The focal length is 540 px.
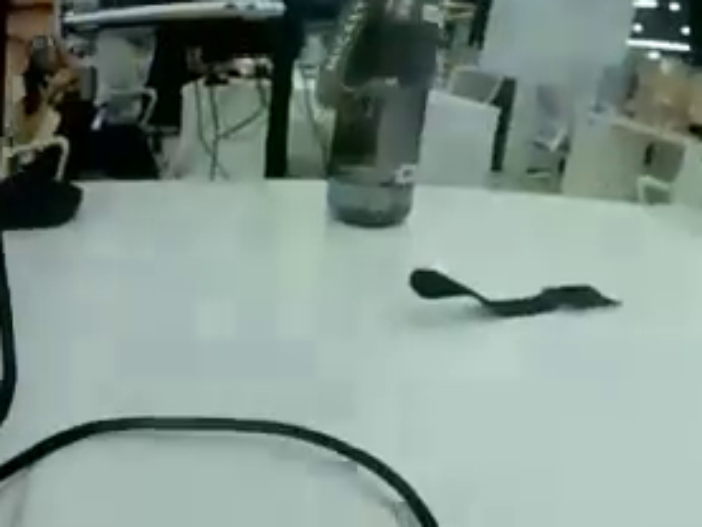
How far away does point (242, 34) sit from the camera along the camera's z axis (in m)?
0.677

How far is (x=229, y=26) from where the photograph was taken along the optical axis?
2.070ft

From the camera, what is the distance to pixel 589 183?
3458mm

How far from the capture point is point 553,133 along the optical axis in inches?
170.71

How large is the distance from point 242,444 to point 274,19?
1.854 ft

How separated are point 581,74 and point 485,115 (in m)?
2.793

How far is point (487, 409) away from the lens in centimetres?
20.4

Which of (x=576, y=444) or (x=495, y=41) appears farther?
(x=495, y=41)

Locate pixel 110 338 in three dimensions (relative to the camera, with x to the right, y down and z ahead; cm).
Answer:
(-12.1, 3.2, 24.3)

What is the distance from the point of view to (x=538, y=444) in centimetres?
18.2

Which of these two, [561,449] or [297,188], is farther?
[297,188]

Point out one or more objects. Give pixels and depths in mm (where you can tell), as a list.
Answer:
- cable (193, 426)
- black Velcro strap (566, 297): 308 mm
- dark bottle (381, 97): 383 mm

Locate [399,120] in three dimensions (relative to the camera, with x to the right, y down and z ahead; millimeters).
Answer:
(32, -108, 399)

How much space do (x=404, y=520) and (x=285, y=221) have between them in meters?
0.305

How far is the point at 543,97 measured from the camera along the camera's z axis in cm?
435.8

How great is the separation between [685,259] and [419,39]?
1.014ft

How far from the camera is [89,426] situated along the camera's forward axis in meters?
0.178

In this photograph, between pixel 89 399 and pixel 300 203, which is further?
pixel 300 203
